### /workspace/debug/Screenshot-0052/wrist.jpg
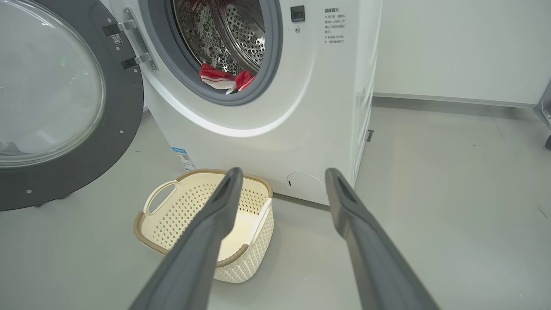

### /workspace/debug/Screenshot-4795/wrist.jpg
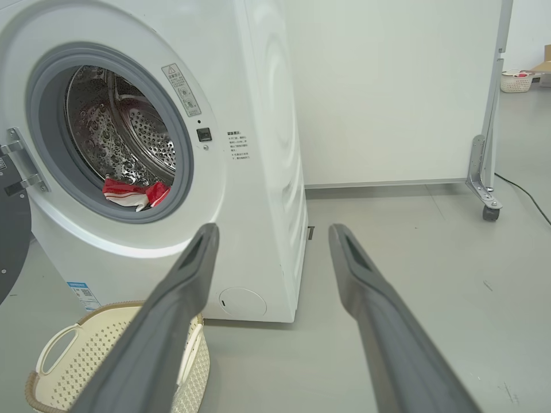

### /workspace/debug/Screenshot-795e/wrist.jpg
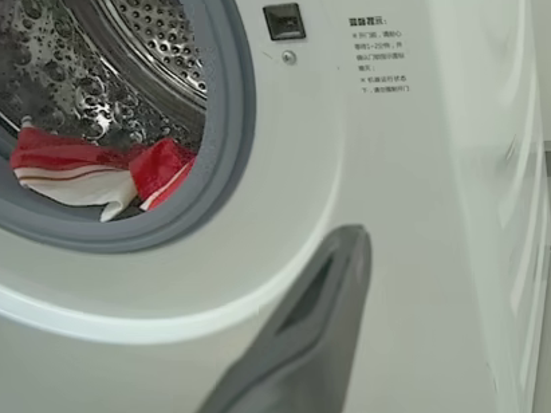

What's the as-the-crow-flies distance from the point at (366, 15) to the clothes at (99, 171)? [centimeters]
31.1

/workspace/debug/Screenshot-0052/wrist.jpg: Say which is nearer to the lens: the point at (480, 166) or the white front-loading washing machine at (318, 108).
white front-loading washing machine at (318, 108)

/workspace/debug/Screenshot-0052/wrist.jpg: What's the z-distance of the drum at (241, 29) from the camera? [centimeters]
59.4

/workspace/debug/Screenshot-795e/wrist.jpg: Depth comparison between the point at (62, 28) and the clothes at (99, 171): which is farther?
point at (62, 28)

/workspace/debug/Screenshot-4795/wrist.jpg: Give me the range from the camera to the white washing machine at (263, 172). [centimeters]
42.8

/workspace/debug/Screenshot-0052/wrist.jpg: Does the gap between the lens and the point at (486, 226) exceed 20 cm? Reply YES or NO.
YES.

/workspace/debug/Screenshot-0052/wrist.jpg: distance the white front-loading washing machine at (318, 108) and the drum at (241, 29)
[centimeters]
39.1

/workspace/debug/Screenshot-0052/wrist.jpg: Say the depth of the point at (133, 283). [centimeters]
46.9

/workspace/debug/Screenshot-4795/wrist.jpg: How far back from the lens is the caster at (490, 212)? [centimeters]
83.9

